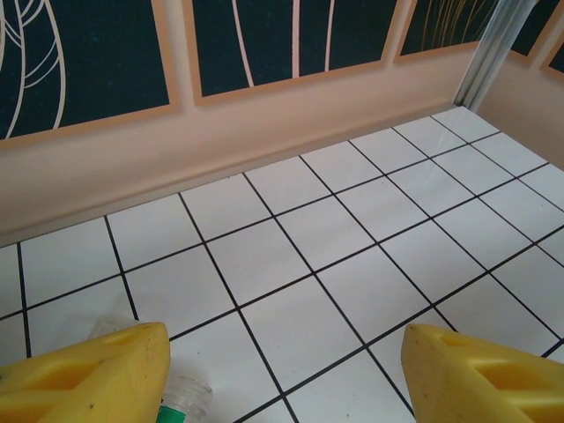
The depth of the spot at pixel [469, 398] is 2.4 inches.
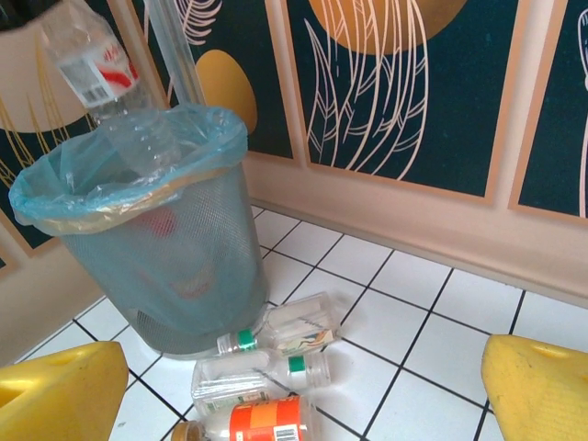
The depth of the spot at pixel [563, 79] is 15.3 inches.
